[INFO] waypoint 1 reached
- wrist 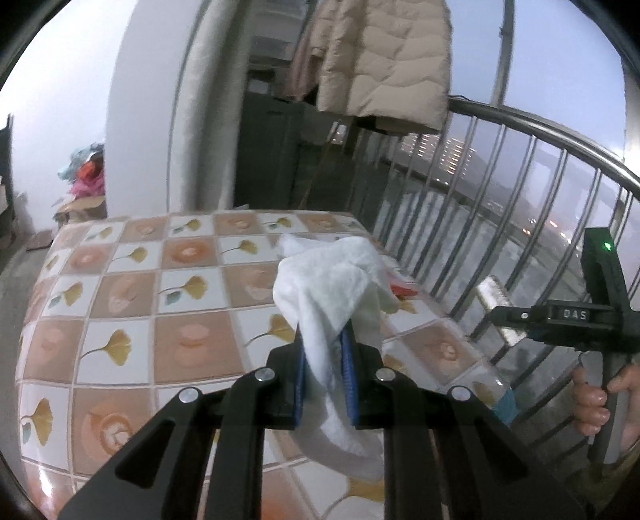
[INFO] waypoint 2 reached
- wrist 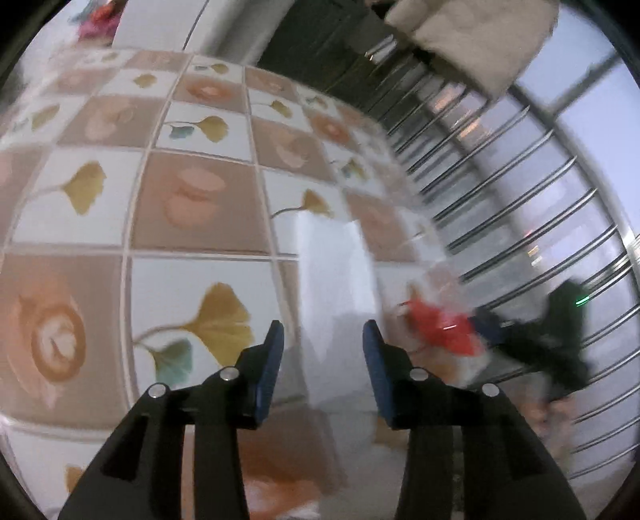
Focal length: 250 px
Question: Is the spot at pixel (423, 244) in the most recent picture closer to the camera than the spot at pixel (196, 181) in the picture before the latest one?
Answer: yes

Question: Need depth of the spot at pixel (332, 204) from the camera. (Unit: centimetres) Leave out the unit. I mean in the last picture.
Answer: 25.7

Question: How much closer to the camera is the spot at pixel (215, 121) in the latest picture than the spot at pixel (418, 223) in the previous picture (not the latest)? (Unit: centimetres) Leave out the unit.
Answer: 93.5

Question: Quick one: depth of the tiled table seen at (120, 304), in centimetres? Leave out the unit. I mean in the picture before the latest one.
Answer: 22.6

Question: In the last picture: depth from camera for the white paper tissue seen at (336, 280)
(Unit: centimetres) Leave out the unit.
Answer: 20.6

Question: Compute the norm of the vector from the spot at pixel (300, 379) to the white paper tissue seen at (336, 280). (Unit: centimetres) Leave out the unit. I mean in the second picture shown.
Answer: 9.0

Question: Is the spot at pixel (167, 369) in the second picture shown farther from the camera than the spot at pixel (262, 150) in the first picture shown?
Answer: no

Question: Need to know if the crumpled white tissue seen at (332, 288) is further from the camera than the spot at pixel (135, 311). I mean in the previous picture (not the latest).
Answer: no

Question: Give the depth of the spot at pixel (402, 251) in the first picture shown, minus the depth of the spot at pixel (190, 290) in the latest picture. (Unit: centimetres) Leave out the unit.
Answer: 113.2

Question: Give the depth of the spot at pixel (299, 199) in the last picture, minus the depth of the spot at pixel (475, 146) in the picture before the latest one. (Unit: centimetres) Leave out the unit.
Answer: -53.2

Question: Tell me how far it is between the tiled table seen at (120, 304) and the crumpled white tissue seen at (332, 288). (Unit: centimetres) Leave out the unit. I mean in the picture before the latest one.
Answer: 27.3

